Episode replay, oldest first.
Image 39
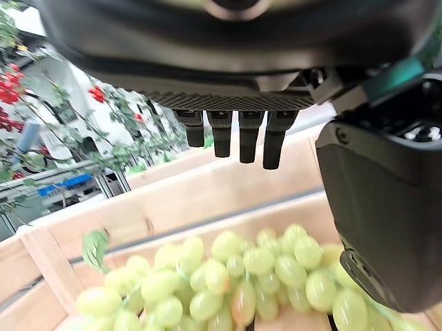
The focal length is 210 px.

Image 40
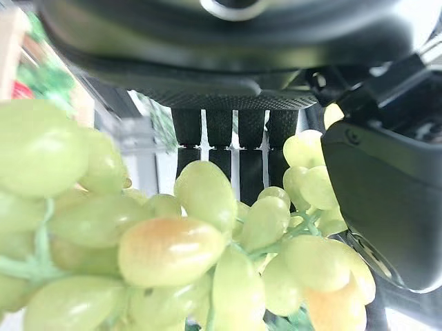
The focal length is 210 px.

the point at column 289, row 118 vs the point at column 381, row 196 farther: the point at column 289, row 118
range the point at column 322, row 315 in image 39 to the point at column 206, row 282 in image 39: 3.3 inches
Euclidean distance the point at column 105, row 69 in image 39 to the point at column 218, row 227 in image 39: 8.6 inches
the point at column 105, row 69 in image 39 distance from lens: 2.2 inches
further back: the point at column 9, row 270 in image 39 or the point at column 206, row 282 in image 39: the point at column 9, row 270 in image 39
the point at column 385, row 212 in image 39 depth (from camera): 2.4 inches
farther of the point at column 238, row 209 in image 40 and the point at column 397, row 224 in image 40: the point at column 238, row 209 in image 40
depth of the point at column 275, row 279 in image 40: 2.9 inches
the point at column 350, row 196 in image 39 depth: 2.8 inches
